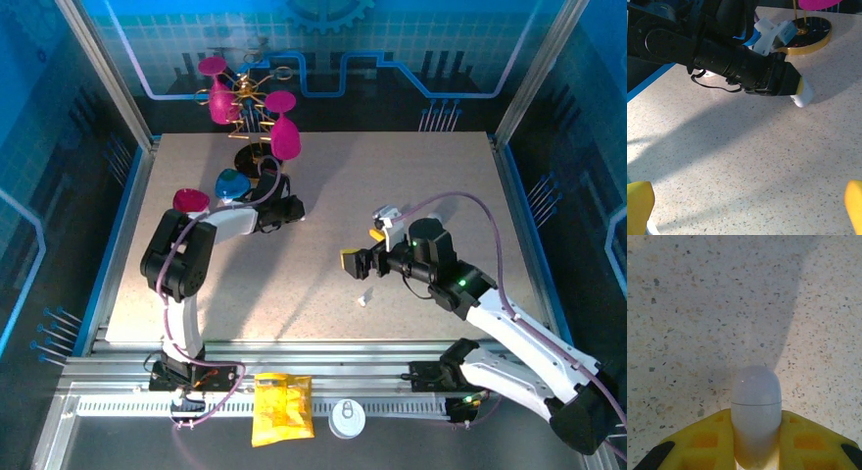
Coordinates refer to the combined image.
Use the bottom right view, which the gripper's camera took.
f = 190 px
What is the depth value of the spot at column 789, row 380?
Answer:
0.149 m.
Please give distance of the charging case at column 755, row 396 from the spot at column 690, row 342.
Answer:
0.068 m.
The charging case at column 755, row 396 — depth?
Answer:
0.070 m.
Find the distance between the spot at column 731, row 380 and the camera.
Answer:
0.130 m.
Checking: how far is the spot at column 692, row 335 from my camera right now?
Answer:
0.123 m.
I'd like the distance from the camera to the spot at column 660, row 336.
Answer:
0.115 m.
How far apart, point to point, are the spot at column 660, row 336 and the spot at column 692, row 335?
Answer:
0.019 m.
